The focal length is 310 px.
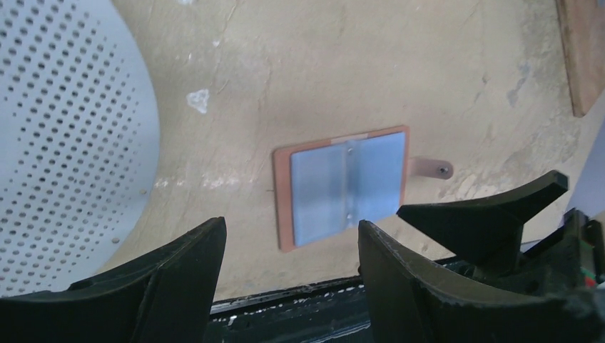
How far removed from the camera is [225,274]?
0.912ft

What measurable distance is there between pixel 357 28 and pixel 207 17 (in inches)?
5.07

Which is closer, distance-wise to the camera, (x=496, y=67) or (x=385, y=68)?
(x=385, y=68)

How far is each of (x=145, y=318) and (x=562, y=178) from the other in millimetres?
256

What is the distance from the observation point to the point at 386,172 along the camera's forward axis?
0.329 m

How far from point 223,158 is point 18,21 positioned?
0.142 meters

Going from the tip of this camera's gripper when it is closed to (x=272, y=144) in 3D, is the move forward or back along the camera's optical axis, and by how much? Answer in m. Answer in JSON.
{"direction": "forward", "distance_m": 0.113}

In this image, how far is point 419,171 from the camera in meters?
0.369

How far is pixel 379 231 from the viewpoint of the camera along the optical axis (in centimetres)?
12.2

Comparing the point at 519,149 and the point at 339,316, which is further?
the point at 519,149

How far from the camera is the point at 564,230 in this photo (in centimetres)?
18.8

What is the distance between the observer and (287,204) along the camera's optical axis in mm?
286

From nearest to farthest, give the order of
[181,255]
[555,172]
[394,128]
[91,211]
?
[181,255] < [91,211] < [555,172] < [394,128]

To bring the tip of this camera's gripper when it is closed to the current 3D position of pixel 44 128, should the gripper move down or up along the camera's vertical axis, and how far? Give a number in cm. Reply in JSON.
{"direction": "up", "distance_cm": 4.4}

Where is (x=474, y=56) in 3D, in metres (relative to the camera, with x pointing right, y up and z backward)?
(0.195, 0.137, -0.355)

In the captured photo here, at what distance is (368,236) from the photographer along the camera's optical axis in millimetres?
122

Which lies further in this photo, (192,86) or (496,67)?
(496,67)

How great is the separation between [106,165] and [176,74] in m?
0.089

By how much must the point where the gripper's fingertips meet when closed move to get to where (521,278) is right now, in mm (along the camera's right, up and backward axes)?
(120, -30, -9)

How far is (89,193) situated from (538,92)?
555 millimetres

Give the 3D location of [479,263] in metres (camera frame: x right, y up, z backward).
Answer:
(0.146, -0.075, -0.257)

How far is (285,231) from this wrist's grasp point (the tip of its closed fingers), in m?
0.148

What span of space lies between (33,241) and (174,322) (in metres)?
0.104

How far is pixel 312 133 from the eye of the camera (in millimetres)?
278

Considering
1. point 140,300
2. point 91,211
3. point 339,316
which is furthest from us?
point 339,316

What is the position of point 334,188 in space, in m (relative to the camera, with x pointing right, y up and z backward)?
(0.026, -0.014, -0.300)

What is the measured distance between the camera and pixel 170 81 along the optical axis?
0.684ft
